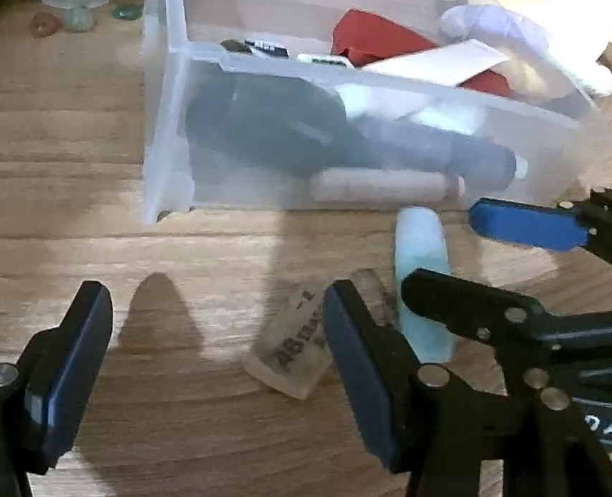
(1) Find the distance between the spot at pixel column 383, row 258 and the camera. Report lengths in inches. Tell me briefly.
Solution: Approximately 7.6 in.
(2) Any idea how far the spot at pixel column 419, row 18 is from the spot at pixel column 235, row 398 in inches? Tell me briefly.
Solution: Somewhere around 11.4 in.
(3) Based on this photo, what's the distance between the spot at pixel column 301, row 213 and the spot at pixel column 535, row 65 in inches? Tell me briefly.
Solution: Best guess: 8.7 in.
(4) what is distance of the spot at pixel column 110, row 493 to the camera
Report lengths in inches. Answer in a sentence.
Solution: It's 4.1 in away.
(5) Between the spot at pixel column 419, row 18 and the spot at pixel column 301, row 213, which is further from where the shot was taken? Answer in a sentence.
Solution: I'd go with the spot at pixel column 419, row 18.
